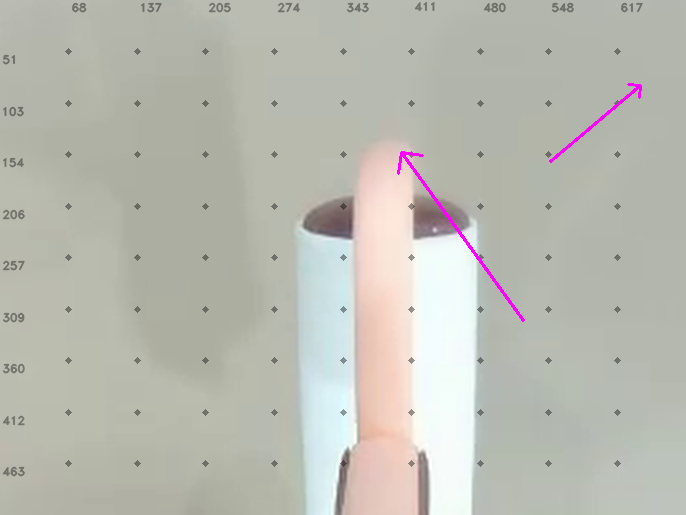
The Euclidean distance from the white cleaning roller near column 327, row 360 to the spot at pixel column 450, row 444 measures three centimetres.
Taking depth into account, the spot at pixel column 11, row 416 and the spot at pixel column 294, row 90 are seventeen centimetres apart.
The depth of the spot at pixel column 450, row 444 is twenty centimetres.
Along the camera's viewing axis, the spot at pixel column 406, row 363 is seventeen centimetres out.
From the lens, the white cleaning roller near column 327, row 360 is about twenty centimetres away.
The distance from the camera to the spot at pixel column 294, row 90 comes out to thirty-seven centimetres.
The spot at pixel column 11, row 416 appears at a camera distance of thirty-three centimetres.
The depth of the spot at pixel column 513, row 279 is forty-two centimetres.
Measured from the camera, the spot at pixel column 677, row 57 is forty-seven centimetres away.
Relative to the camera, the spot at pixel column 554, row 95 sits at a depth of forty-three centimetres.
